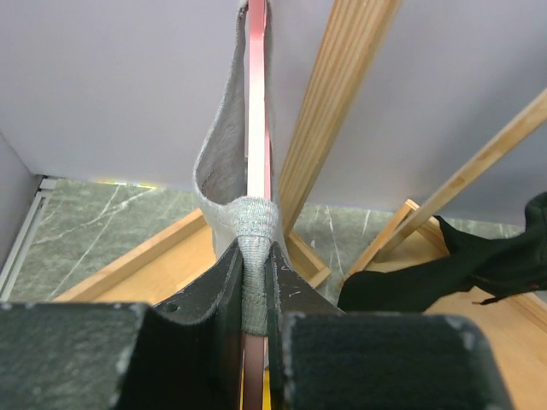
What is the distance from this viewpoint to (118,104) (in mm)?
501

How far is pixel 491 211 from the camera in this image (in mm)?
708

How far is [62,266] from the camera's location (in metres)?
0.559

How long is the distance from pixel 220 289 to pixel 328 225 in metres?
0.603

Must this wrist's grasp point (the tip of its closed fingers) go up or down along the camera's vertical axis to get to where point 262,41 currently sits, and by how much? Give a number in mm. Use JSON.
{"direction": "up", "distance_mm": 93}

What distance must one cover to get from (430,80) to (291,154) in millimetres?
214

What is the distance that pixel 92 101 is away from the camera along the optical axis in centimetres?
49.7

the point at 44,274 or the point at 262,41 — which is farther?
the point at 44,274

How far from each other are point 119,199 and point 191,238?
0.162 metres

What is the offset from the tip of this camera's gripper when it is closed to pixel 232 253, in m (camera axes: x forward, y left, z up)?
(-0.030, 0.008, 0.001)

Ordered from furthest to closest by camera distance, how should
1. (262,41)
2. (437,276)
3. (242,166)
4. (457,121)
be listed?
(457,121)
(437,276)
(242,166)
(262,41)

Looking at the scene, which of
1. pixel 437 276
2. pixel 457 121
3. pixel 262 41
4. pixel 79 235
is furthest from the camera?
pixel 79 235

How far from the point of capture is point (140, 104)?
0.500 metres

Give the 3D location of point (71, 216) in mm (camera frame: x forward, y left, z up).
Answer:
(605, 366, -17)

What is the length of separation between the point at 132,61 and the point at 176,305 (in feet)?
1.487

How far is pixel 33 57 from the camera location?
43.8 cm

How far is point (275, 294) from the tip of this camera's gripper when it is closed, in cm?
6.3

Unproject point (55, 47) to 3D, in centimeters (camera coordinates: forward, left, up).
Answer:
(42.4, 27.7, 20.5)

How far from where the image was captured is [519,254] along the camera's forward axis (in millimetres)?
272

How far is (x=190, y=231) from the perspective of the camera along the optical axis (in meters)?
0.603

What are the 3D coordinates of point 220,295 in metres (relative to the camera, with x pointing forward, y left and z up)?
(0.084, 0.013, -0.022)

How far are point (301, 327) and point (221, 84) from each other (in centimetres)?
47.7

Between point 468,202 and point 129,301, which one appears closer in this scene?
point 129,301

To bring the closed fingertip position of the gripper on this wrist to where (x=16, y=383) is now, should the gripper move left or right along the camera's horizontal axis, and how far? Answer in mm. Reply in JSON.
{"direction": "left", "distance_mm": 17}

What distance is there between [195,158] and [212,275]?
1.728ft

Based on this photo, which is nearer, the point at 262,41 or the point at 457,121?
the point at 262,41

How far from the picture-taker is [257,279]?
0.315 feet
